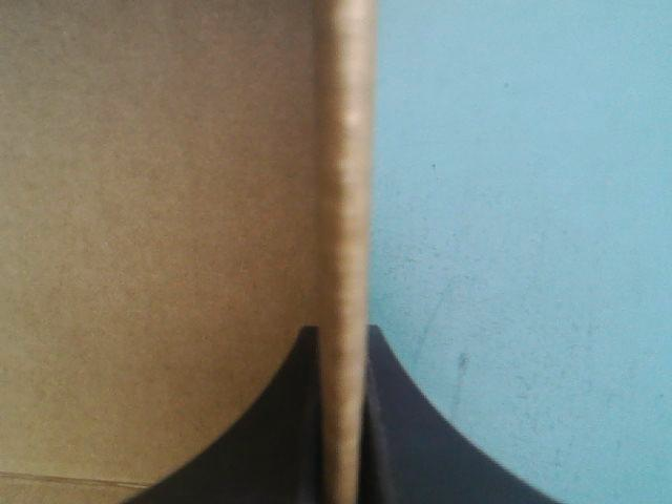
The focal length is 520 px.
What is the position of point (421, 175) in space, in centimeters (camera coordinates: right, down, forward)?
(6.7, -4.0, 40.1)

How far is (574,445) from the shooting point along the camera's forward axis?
0.352 meters

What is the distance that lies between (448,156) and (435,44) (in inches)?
3.86

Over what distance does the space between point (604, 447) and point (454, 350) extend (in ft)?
0.377

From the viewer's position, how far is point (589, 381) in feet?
1.184

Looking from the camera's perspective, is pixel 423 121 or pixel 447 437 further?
pixel 423 121

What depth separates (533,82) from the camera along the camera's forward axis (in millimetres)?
416

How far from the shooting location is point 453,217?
1.286 ft

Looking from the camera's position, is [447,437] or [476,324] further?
[476,324]

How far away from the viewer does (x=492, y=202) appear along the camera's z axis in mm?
394

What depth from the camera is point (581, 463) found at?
349mm

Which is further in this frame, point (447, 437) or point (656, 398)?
point (656, 398)

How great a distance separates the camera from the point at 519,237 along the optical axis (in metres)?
0.386

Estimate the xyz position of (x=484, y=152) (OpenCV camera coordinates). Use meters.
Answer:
(0.116, -0.058, 0.403)

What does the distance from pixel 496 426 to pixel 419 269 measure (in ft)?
0.388

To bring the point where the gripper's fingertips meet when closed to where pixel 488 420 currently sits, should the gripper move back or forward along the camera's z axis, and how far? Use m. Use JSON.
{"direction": "forward", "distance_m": 0.235}

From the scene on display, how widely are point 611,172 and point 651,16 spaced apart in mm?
143

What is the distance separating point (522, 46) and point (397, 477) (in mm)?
425

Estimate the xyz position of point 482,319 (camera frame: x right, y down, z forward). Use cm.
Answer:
(10.6, 6.6, 37.3)

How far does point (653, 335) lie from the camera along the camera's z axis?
0.367m

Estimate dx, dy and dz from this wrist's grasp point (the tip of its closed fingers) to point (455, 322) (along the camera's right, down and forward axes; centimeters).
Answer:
(8.5, 3.6, 25.1)

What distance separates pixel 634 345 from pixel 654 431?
2.22 inches

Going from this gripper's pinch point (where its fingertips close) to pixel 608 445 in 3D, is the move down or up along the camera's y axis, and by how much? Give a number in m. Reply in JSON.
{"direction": "down", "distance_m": 0.114}

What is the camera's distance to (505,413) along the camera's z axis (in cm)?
35.8

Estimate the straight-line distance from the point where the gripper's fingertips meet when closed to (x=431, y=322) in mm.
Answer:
263
